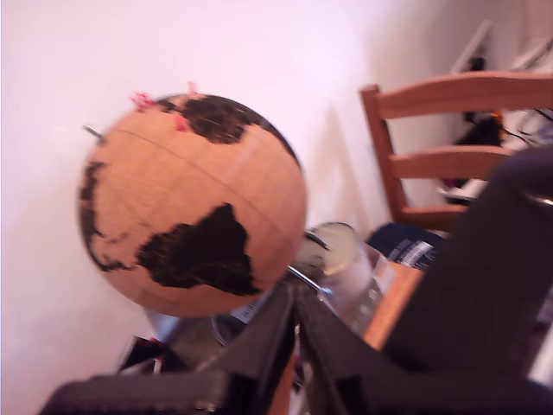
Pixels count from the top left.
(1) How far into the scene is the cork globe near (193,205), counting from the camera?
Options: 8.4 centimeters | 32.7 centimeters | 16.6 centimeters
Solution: 32.7 centimeters
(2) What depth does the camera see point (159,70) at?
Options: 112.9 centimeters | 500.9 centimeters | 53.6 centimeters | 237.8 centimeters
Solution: 53.6 centimeters
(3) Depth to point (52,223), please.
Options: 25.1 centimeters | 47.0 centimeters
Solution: 47.0 centimeters
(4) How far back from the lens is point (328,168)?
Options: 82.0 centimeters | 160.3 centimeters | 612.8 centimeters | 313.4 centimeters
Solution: 82.0 centimeters
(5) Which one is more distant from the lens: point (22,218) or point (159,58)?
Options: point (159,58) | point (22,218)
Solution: point (159,58)
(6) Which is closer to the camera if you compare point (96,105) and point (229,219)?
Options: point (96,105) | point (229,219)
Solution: point (229,219)
